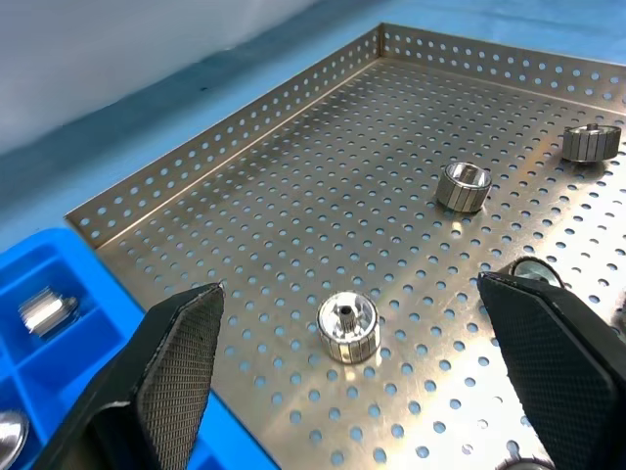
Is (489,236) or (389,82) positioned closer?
(489,236)

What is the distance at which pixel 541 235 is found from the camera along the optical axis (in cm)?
26.3

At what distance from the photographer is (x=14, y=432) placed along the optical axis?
0.185 m

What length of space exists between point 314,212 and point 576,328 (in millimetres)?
241

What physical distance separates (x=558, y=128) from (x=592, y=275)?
0.509ft

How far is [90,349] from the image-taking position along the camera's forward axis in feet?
0.690

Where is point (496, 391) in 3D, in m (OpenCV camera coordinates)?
(0.097, 0.083, 0.203)

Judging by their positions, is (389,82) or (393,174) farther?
(389,82)

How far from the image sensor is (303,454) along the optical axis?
0.641 ft

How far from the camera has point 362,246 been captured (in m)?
0.275

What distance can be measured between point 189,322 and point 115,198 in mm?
261

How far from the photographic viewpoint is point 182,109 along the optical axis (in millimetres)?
420

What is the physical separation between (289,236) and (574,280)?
0.193m

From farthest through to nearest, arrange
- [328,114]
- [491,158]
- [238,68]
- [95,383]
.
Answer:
[238,68]
[328,114]
[491,158]
[95,383]

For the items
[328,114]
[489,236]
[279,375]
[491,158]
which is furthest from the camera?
[328,114]

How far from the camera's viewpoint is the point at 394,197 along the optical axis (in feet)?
0.987

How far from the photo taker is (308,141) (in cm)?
36.0

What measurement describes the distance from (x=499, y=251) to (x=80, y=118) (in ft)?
1.478

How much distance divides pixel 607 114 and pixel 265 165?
307mm

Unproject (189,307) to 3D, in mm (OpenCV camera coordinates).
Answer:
(-27, 15, 82)

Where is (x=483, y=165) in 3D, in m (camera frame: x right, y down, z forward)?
(0.137, -0.059, 0.311)

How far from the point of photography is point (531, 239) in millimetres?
260

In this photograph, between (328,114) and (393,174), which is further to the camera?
(328,114)
